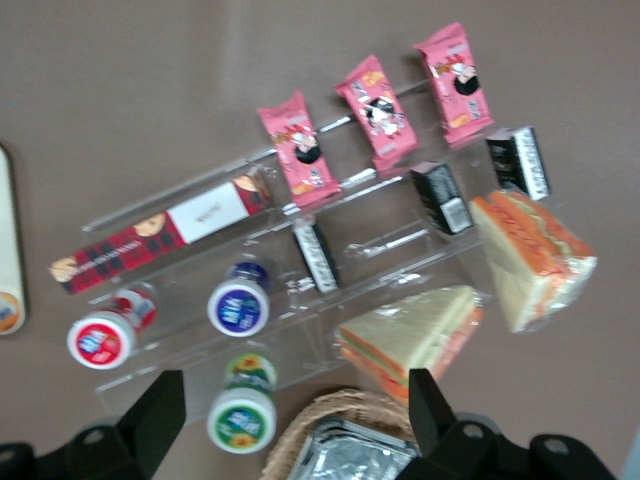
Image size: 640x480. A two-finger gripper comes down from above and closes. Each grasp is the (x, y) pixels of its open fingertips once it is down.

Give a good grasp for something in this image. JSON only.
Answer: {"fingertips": [[350, 130], [400, 101]]}

